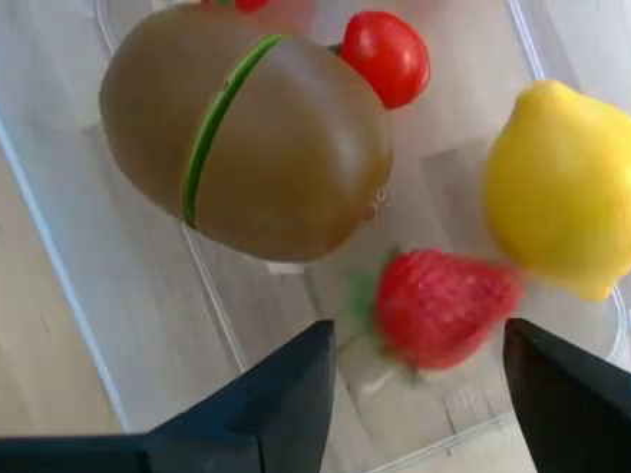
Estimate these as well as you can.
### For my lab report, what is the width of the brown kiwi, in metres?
0.063

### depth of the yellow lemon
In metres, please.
0.106

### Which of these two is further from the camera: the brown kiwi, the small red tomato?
small red tomato

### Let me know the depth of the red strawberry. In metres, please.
0.126

